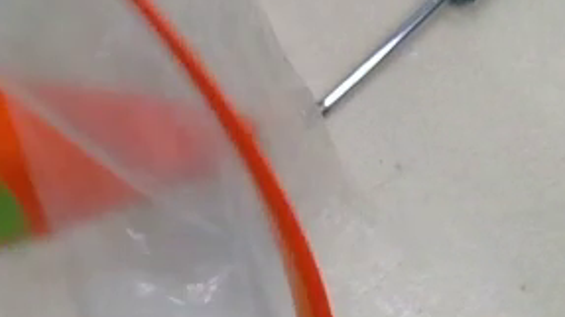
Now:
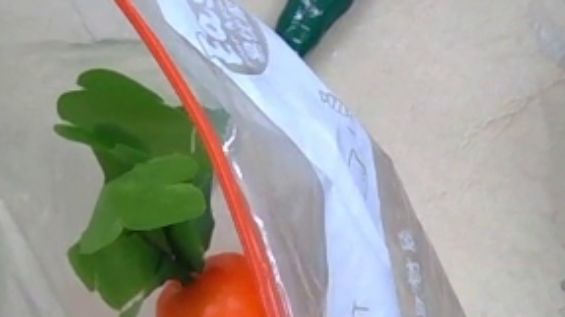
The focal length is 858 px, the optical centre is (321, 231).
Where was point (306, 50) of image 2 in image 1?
out of view
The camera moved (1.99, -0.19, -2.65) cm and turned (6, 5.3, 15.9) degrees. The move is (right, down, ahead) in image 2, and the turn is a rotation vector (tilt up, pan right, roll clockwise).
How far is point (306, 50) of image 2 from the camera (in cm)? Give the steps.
Match in image 1: out of view, so can't triangulate
Depth by eye ≈ 35.8 cm
